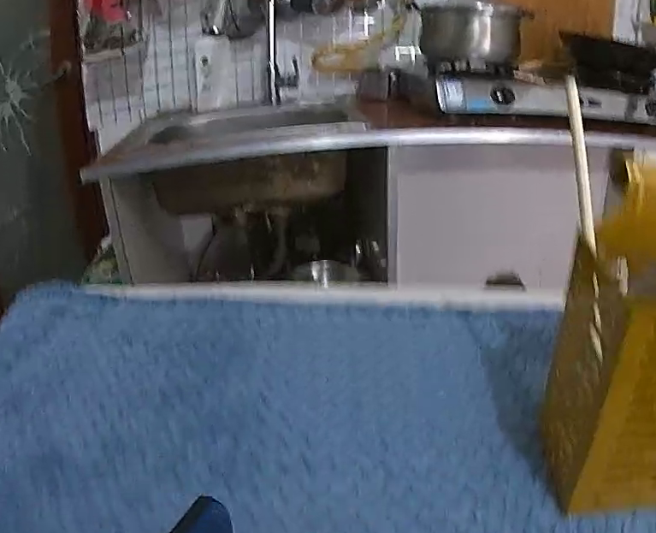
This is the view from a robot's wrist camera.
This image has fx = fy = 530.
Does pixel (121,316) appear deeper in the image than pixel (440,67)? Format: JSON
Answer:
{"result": false}
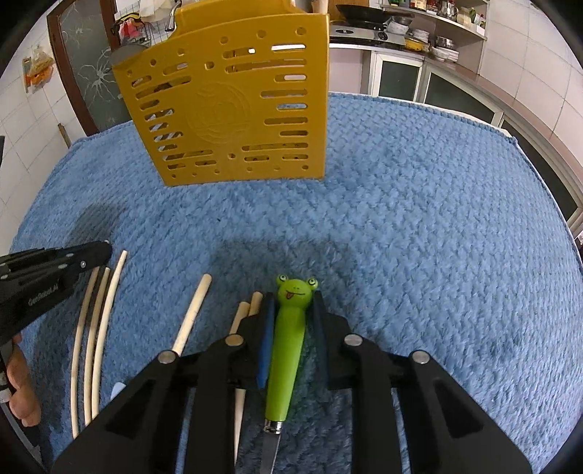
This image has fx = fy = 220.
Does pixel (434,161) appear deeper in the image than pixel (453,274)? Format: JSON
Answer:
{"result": true}
